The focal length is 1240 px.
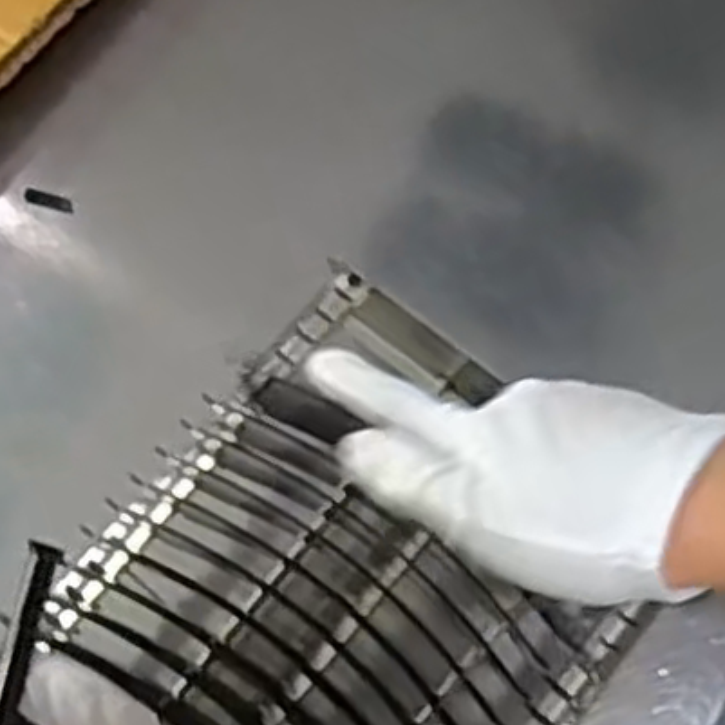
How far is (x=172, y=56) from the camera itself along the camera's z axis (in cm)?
67.2

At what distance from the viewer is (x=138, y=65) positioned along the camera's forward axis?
66.7cm

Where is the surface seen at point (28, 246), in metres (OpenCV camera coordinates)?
(-0.158, -0.054, 0.621)

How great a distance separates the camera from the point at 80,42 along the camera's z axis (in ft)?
2.156

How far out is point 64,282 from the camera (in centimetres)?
61.5

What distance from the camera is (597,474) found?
0.373 metres

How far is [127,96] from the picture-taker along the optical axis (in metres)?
0.666

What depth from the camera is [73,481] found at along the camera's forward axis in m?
0.581

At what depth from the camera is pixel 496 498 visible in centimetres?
37.9

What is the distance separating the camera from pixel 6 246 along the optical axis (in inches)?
24.47
